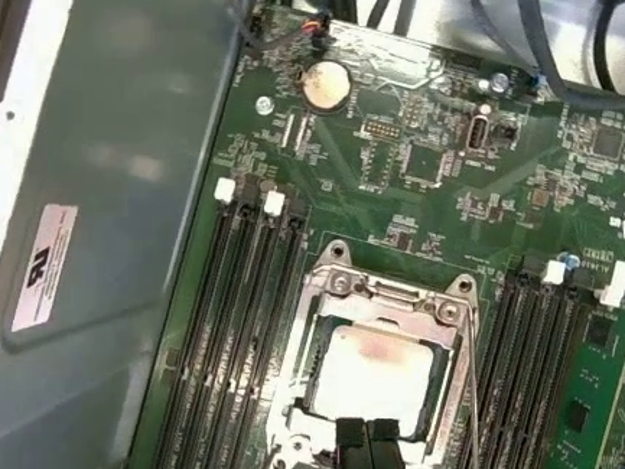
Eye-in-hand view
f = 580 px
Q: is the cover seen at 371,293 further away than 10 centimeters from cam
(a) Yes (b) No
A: a
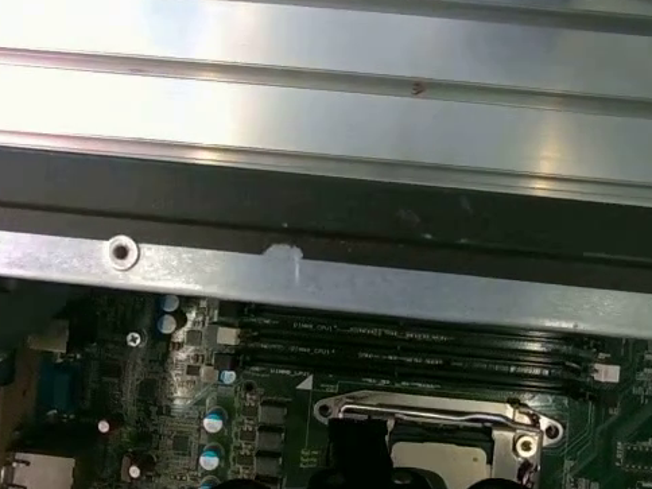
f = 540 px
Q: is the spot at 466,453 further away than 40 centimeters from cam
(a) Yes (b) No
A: b
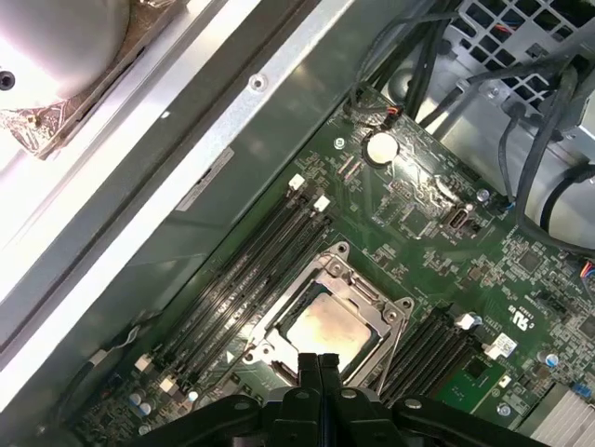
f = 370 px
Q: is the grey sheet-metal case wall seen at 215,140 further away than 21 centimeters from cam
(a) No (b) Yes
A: a
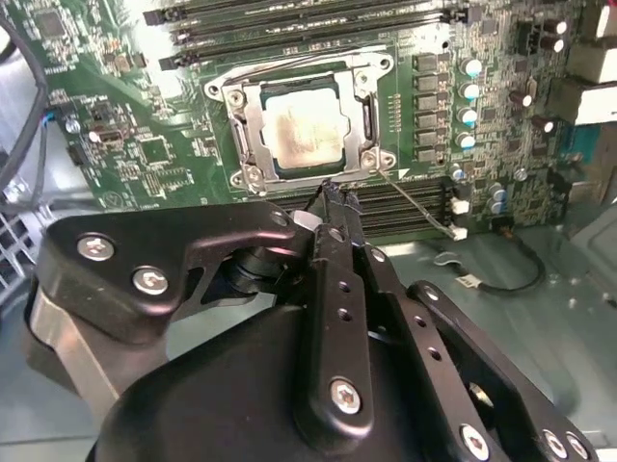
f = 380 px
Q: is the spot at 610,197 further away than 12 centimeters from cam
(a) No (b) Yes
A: b
